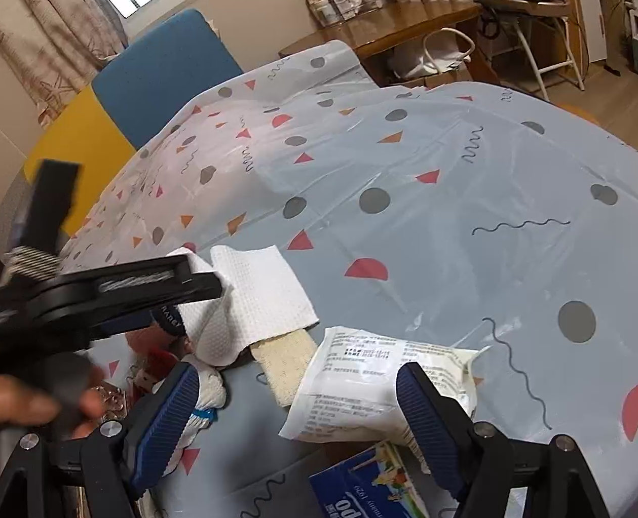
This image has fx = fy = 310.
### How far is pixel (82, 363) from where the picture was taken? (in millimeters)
It's about 123 millimeters away.

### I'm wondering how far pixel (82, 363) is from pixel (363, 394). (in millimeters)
Close to 158 millimeters.

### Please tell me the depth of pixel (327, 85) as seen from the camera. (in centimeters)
About 59.3 centimeters.

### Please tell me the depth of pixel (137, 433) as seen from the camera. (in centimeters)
Roughly 6.4 centimeters from the viewpoint.

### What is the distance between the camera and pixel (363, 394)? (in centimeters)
Approximately 16.5 centimeters.

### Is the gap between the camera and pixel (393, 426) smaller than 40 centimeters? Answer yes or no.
Yes

